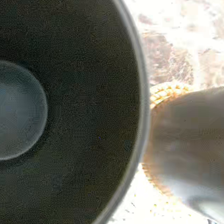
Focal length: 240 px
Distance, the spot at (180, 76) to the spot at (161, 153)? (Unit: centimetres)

Between the spot at (180, 76) and the spot at (161, 153), the distance is 8 cm.

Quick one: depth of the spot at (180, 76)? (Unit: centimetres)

The spot at (180, 76) has a depth from the camera of 21 cm.

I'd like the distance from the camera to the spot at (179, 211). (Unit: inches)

Relative to the camera, the spot at (179, 211) sits at a depth of 8 in.

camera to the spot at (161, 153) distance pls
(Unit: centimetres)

The depth of the spot at (161, 153) is 16 cm.

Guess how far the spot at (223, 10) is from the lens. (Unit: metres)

The estimated depth of the spot at (223, 10) from the camera is 0.24 m.

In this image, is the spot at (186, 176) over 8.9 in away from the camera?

no

